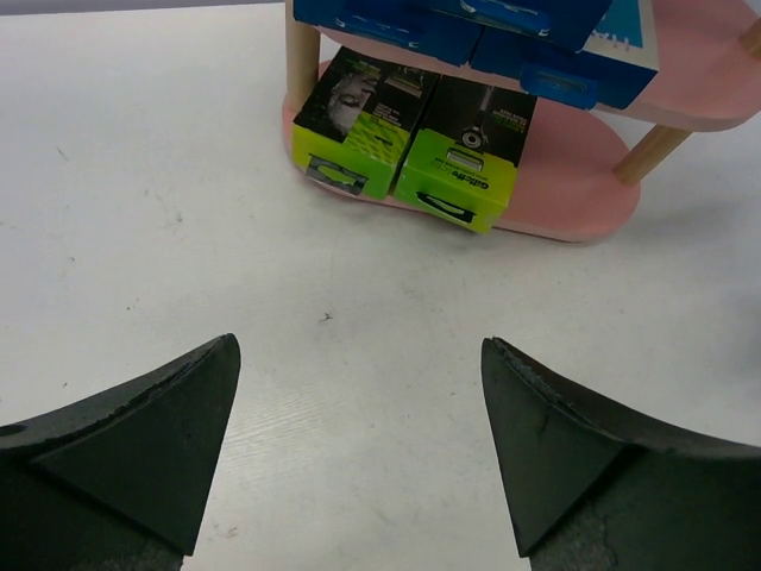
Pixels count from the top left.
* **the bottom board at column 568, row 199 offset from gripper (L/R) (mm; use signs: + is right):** 200
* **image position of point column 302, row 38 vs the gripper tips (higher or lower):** higher
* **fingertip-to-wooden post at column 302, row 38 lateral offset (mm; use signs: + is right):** -63
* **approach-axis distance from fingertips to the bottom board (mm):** 305
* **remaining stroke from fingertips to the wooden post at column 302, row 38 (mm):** 329
